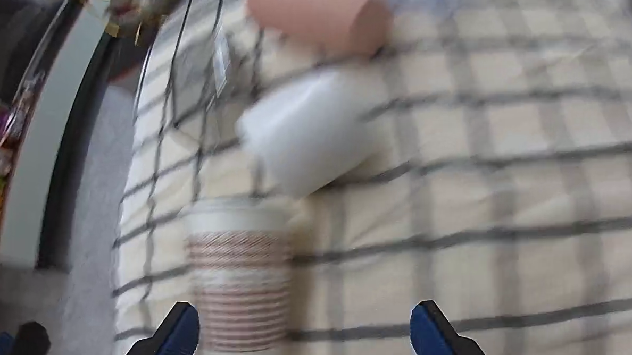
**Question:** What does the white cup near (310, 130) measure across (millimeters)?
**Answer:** Best guess: 65 mm.

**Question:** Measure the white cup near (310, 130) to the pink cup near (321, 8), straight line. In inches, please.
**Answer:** I get 4.4 in.

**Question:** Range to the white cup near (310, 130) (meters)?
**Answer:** 0.168 m, roughly.

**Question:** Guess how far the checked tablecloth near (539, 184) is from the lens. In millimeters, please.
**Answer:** 162 mm, roughly.

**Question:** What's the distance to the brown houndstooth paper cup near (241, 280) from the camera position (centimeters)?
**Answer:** Depth: 16.4 cm.

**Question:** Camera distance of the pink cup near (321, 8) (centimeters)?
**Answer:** Roughly 20.0 cm.

